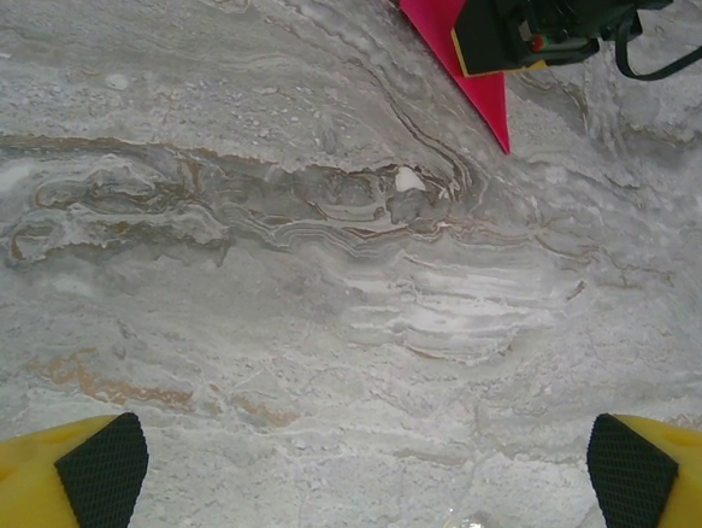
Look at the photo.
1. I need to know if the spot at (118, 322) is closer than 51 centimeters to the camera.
Yep
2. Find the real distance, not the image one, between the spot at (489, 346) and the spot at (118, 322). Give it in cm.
21.4 centimeters
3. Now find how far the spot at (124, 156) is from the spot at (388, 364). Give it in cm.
18.3 centimeters
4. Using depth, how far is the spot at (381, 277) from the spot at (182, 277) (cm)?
11.3 centimeters
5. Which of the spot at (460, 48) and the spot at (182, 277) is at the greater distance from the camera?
The spot at (460, 48)
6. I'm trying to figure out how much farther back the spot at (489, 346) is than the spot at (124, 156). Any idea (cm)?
4.9 centimeters
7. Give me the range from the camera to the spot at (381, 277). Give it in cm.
28.5 centimeters
